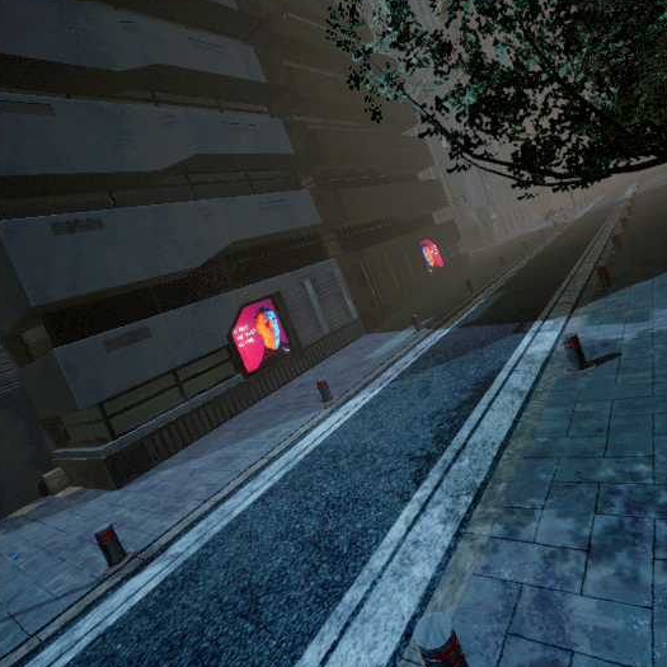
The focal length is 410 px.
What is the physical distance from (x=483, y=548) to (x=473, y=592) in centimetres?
49

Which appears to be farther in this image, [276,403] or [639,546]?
[276,403]

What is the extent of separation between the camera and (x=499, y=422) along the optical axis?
18.8 feet

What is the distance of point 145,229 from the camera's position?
37.1 feet

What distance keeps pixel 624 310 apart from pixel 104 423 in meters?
11.7

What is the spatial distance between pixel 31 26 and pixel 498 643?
15082mm

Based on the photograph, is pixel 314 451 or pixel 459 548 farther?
pixel 314 451

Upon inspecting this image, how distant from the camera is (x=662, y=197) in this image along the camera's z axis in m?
23.1

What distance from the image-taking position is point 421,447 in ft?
19.4

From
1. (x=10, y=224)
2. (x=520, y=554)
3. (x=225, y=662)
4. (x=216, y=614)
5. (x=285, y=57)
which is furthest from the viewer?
(x=285, y=57)

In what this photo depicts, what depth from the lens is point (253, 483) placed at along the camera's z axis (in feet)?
23.5

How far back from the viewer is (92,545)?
7.25m

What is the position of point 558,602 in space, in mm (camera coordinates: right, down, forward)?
(1572, 1865, 2894)

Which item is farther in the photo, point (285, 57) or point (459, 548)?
point (285, 57)

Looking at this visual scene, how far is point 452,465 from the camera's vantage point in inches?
203

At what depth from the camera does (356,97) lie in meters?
21.6

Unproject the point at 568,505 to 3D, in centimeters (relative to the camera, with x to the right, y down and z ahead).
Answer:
(213, 154, 369)

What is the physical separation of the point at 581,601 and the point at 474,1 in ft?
12.6

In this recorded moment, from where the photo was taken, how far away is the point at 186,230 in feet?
40.0

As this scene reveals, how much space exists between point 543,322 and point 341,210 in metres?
12.1

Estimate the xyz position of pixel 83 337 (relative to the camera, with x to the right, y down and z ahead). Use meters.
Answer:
(-6.56, 0.06, 11.02)

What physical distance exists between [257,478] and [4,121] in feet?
32.5

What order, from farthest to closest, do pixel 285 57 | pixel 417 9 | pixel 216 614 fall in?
pixel 417 9, pixel 285 57, pixel 216 614
